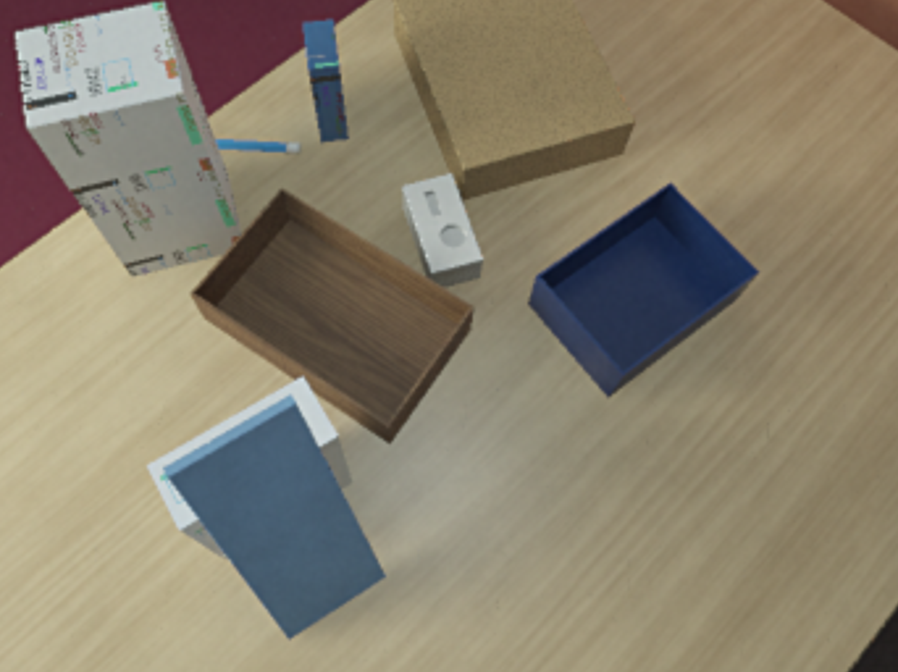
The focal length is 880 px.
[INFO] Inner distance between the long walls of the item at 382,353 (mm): 101 millimeters
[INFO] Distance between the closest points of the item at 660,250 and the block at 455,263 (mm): 42 millimeters
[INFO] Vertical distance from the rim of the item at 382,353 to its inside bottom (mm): 44 millimeters
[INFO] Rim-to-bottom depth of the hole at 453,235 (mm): 7 millimeters
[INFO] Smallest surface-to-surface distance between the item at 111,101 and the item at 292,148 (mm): 21 millimeters
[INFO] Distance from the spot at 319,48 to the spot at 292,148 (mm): 98 millimeters
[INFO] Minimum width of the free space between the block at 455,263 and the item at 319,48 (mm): 79 millimeters
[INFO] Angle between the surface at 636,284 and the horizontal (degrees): 0 deg
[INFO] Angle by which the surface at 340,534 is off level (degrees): 65 deg
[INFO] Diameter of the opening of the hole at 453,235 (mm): 20 millimeters
